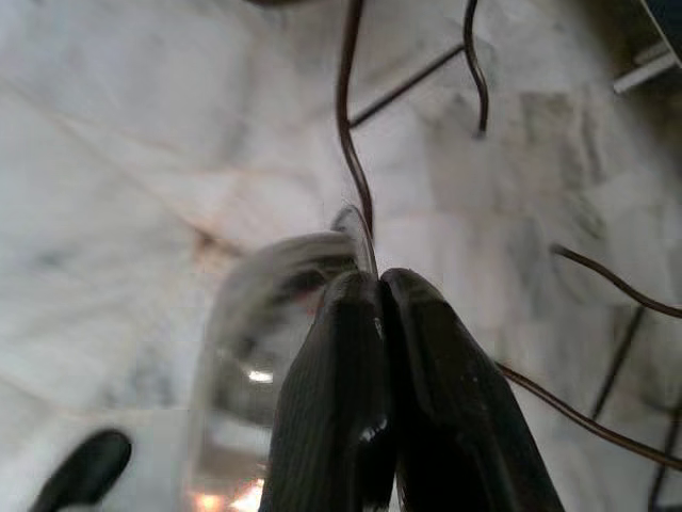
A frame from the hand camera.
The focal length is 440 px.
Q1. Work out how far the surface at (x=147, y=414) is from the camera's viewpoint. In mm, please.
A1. 617 millimeters

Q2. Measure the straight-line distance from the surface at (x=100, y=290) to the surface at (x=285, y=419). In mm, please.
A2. 656 millimeters

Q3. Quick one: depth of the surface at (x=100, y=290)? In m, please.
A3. 0.621 meters

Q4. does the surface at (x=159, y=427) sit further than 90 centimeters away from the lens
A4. No

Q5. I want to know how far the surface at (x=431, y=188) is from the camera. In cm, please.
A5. 95.5 centimeters

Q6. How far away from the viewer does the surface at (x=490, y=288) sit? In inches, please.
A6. 38.6 inches

